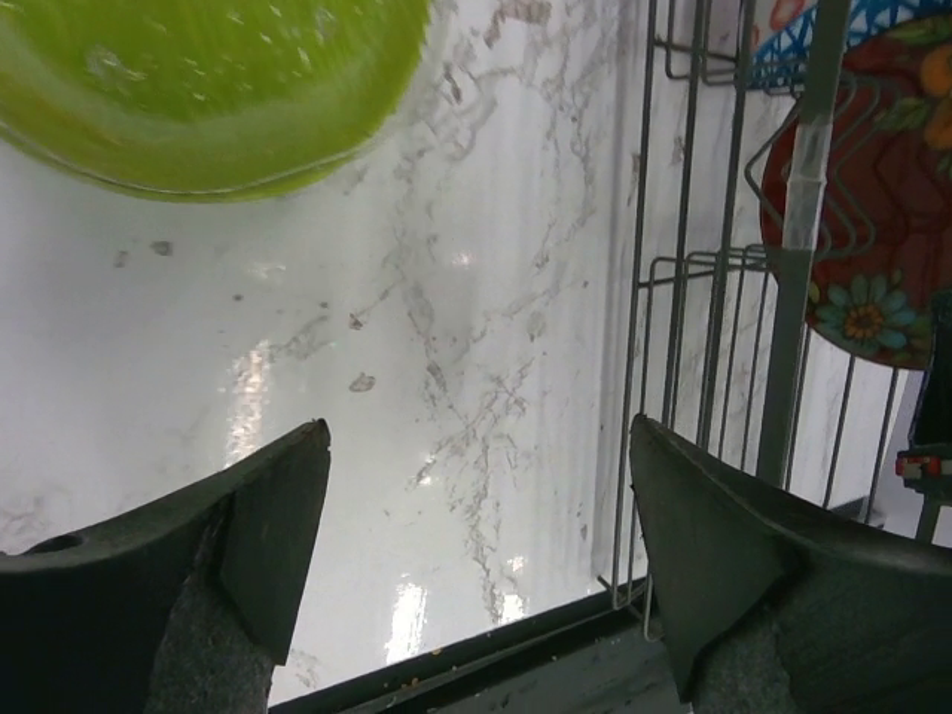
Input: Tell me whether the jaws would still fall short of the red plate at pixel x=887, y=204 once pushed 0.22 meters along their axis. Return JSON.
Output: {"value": false}
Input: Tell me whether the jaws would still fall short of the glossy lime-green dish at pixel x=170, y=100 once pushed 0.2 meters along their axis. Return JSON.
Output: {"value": false}
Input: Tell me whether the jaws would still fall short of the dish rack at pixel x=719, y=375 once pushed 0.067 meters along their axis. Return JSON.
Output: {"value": true}
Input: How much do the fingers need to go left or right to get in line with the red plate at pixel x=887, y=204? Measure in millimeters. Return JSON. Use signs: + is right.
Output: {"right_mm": 200}
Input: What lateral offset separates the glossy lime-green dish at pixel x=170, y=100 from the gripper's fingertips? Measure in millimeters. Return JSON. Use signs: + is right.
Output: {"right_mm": -86}
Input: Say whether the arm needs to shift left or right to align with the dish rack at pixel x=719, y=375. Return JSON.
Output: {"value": "right"}
